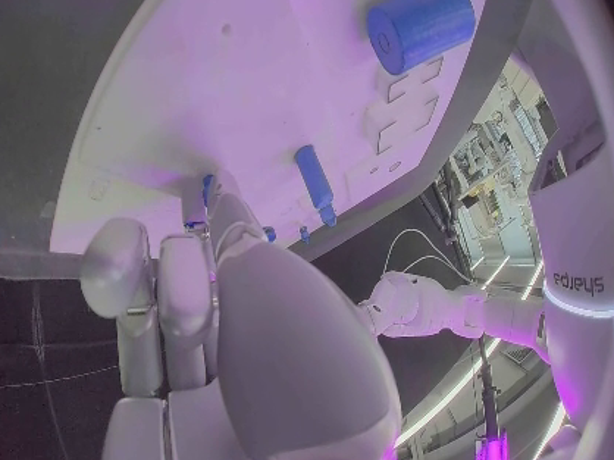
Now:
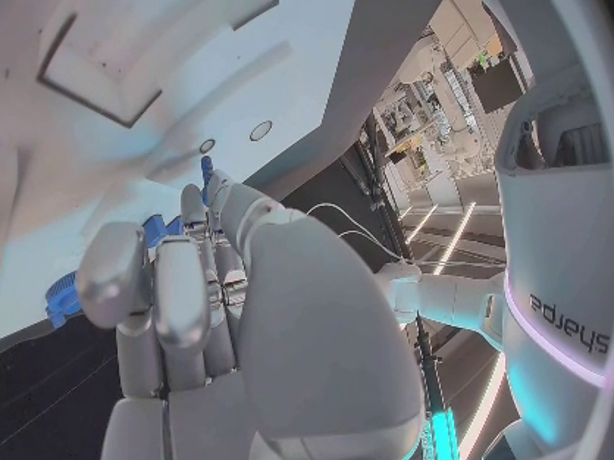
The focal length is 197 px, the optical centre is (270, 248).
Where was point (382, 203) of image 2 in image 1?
[456, 239]
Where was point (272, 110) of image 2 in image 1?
[400, 157]
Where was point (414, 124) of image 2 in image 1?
[487, 166]
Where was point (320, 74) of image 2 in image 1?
[425, 138]
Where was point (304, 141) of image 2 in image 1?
[405, 177]
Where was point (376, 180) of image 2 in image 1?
[451, 216]
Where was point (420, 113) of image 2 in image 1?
[493, 155]
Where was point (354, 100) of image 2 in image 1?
[438, 151]
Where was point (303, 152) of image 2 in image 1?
[401, 185]
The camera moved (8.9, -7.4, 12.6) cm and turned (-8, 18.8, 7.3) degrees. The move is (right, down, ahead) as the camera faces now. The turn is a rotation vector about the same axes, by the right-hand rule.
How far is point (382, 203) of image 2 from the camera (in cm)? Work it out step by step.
Same point in image 1: (456, 239)
Lens distortion: too large to triangulate
Depth ~ 64.2 cm
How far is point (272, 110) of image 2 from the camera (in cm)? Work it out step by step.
Same point in image 1: (400, 157)
Lens distortion: too large to triangulate
Depth ~ 14.8 cm
